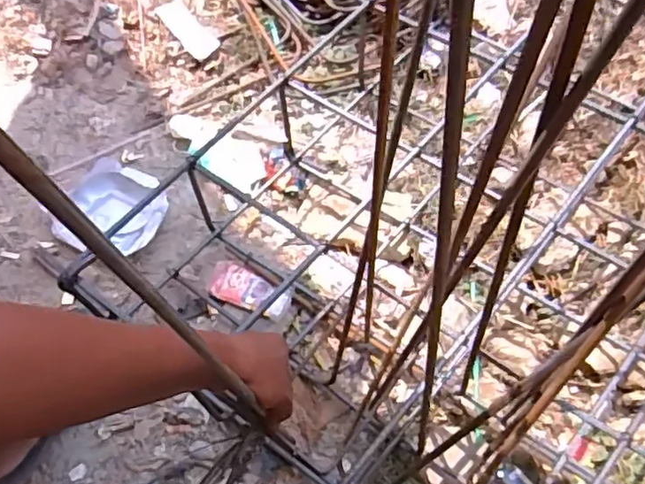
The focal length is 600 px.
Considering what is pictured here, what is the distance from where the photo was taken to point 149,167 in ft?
3.286

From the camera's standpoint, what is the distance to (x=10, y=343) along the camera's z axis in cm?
35.0

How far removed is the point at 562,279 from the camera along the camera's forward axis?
884 millimetres

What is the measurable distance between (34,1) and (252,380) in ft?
3.117

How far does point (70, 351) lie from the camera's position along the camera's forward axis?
375 millimetres

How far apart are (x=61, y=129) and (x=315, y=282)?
1.638 feet

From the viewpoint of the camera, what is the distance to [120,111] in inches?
40.52

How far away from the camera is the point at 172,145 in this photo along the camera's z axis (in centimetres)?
101.0

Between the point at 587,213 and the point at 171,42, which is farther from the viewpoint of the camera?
the point at 171,42

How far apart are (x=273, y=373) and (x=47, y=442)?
0.422 m

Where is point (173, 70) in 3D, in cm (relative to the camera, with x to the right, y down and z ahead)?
(-26.3, -30.4, 107.5)

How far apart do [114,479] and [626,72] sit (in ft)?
3.285

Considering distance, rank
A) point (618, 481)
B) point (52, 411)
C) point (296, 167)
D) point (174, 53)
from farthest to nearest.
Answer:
point (174, 53)
point (296, 167)
point (618, 481)
point (52, 411)

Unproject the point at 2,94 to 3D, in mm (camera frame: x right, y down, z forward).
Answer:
(-544, -251, 1031)

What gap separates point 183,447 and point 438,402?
0.341 meters

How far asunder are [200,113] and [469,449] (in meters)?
0.679

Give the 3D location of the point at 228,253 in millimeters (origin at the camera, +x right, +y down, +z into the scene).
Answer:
(-142, 18, 913)

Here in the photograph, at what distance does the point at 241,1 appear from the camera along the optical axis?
1128 millimetres

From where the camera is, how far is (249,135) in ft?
3.240

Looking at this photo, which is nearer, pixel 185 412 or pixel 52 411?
pixel 52 411

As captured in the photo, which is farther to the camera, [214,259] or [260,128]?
[260,128]

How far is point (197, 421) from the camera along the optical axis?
79.5 cm

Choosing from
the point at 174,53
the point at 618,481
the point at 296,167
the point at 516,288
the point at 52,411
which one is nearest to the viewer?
the point at 52,411
